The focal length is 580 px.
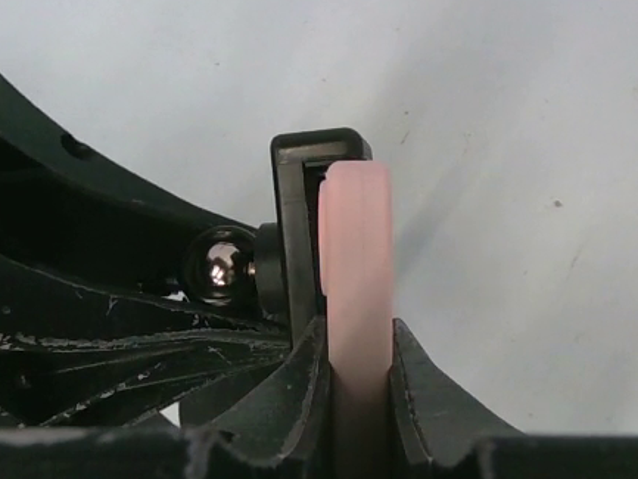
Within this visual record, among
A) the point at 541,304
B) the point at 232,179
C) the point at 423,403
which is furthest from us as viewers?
the point at 232,179

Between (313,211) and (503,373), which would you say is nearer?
(313,211)

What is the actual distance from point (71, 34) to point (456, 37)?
11.79 inches

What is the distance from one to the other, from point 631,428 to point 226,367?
0.24 meters

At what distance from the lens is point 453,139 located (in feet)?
1.20

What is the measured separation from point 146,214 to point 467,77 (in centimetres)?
27.0

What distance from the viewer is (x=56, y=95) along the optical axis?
0.46m

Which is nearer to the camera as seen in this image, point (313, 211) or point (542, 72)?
point (313, 211)

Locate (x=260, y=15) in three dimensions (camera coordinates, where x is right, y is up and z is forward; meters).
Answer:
(-0.042, 0.162, 0.428)

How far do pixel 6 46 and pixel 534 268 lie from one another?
444 millimetres

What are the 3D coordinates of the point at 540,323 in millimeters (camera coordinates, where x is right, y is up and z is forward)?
(129, -49, 324)

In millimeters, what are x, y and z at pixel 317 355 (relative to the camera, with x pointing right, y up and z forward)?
(0, -23, 112)

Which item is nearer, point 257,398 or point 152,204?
point 257,398

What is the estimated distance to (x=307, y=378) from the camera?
10.0 centimetres

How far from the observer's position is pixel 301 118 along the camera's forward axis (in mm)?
399

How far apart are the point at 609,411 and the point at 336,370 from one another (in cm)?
26.4

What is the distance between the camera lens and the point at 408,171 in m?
0.37

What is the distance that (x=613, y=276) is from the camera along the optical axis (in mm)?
318

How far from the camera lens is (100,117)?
0.45m

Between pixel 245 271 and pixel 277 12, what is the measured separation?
303 mm

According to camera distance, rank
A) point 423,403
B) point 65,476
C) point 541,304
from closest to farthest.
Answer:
point 65,476
point 423,403
point 541,304

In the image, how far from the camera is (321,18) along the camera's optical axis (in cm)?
41.3

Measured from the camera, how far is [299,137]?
0.15 m
